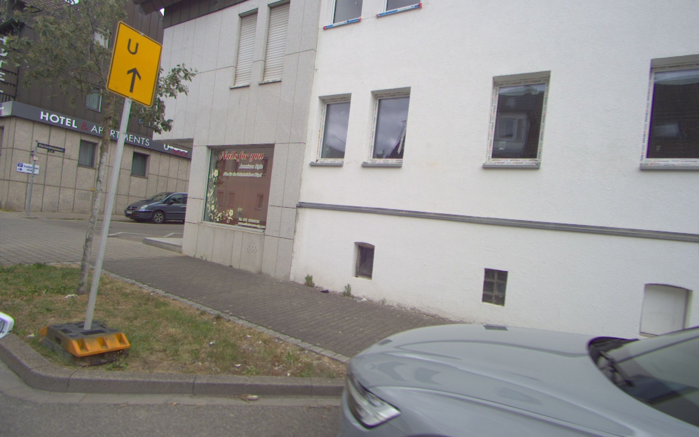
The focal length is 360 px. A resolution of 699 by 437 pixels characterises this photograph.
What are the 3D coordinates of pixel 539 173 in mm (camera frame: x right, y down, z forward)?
(2768, -768, 5270)

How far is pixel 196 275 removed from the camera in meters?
7.31

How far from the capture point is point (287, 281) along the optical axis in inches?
295

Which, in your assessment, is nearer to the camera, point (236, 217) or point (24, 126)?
point (236, 217)

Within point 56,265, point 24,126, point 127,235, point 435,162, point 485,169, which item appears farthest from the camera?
point 24,126

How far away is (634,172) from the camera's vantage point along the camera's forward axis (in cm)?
470

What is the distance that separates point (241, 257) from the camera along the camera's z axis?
826 centimetres

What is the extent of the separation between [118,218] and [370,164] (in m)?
18.6

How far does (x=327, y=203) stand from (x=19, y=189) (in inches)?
697

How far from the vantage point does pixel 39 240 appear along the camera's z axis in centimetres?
961

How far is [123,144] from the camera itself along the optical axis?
20.3 meters

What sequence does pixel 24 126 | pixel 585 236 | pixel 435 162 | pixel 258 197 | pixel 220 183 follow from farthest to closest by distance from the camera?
pixel 24 126 > pixel 220 183 > pixel 258 197 > pixel 435 162 > pixel 585 236

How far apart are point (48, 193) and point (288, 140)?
16.7m

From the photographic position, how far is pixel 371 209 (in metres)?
6.64

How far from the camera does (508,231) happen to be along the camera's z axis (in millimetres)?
5379

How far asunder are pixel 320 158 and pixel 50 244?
7522mm

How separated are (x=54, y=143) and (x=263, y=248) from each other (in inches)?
650

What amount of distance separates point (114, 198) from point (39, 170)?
353 centimetres

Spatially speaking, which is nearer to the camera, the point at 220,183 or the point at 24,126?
the point at 220,183

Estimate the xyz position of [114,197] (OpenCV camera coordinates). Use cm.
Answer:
(-1324, -166, 2012)

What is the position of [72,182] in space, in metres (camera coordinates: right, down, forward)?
(-14.25, -2.24, 18.36)

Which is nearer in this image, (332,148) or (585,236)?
(585,236)

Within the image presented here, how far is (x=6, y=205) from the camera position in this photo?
16.4m
